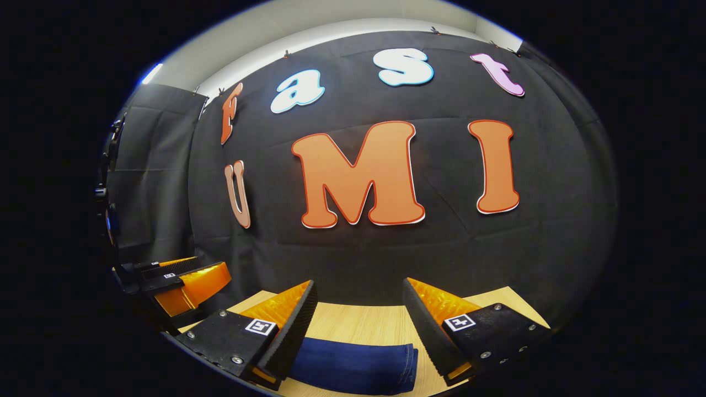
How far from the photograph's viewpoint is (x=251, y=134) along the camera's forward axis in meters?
0.53

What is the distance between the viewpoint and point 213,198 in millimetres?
623

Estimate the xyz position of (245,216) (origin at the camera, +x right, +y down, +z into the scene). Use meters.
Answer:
(-0.415, 0.058, 0.580)

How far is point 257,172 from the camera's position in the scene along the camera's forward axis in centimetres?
54.3

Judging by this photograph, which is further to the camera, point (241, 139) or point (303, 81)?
point (241, 139)

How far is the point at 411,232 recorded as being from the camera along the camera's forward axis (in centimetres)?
45.4

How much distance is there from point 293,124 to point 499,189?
660mm

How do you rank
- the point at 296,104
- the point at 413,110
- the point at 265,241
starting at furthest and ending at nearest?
the point at 265,241 > the point at 296,104 > the point at 413,110

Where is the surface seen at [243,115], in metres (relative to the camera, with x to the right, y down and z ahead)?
(-0.448, -0.401, 0.527)

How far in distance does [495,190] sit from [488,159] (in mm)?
102

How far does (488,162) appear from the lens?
377mm

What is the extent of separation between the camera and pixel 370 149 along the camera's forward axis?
443mm

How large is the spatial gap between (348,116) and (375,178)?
22.0cm

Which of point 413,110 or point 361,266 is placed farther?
point 361,266

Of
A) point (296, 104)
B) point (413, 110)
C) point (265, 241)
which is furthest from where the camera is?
point (265, 241)

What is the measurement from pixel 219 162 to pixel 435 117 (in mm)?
836

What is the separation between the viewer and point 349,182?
0.47 metres

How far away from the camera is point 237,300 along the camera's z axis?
0.71 meters

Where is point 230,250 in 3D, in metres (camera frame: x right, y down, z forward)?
(-0.581, 0.251, 0.657)

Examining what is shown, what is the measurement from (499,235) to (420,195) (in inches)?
12.06

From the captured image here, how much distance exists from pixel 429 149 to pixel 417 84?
0.806ft

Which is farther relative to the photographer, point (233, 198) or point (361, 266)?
point (233, 198)

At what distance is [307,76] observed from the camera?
454 millimetres
